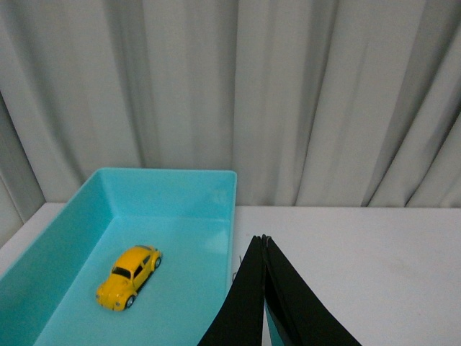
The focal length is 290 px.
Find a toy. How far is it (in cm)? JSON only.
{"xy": [140, 261], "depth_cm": 39.8}
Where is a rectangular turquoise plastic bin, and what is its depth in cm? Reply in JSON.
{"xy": [47, 308], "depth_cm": 36.3}
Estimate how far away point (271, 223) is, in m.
0.530
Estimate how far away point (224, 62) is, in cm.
42.1
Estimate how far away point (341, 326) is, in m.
0.062
